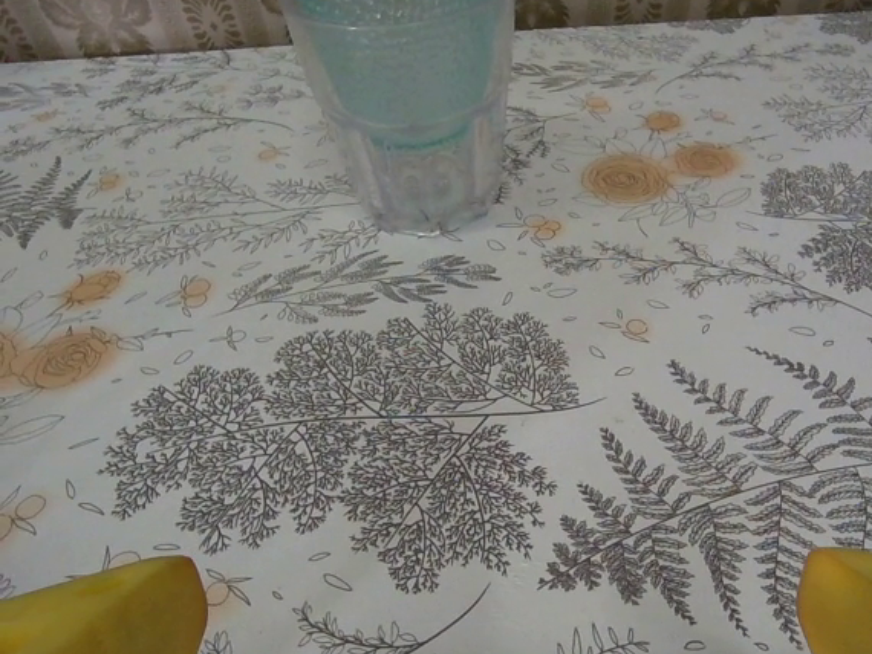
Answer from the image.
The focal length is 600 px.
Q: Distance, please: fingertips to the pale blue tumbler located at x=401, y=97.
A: 0.177 m.
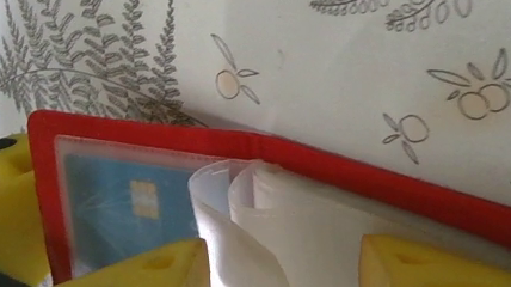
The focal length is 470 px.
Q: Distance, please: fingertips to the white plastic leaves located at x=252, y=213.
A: 0.021 m.
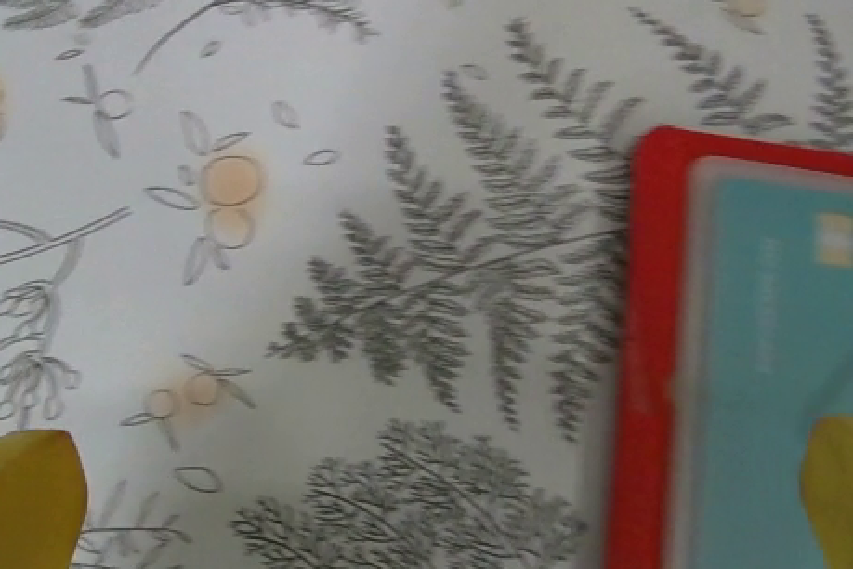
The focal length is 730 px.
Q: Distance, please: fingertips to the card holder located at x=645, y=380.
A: 0.067 m.
